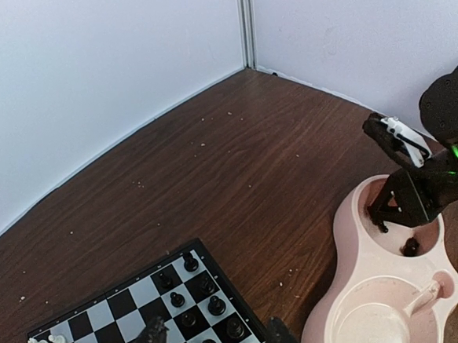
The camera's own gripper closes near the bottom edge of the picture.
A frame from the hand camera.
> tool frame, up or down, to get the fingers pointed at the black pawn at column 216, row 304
down
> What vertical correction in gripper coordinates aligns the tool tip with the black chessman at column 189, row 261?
4.5 inches down
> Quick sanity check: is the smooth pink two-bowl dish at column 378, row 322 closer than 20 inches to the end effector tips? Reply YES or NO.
YES
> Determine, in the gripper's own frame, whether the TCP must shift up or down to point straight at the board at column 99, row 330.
down
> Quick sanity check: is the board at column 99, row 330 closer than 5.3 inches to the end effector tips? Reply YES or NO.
NO
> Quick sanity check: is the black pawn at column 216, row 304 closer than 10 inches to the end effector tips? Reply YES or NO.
YES
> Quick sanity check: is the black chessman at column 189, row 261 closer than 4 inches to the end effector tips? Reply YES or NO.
NO
